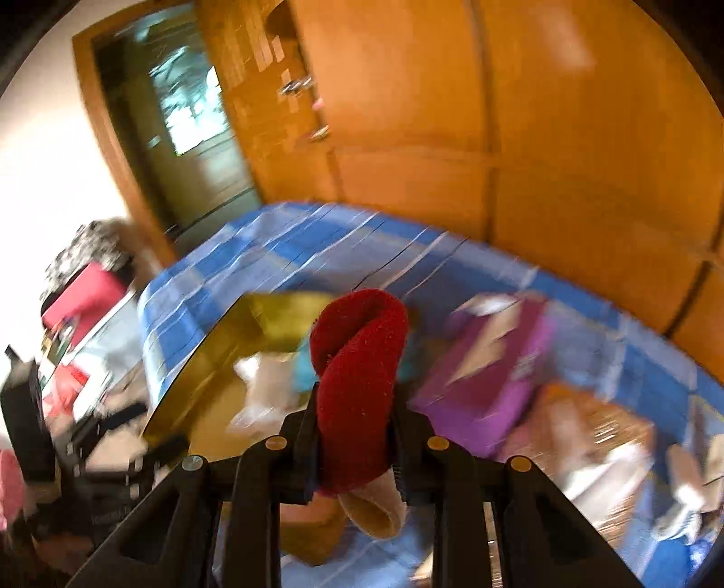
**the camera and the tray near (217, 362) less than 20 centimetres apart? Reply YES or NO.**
NO

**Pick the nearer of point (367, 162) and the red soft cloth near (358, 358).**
the red soft cloth near (358, 358)

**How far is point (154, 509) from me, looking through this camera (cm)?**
about 4.3 centimetres

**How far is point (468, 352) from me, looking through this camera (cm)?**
about 15.9 centimetres

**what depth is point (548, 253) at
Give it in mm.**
about 358 millimetres

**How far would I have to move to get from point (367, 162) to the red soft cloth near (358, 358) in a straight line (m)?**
about 0.544 metres

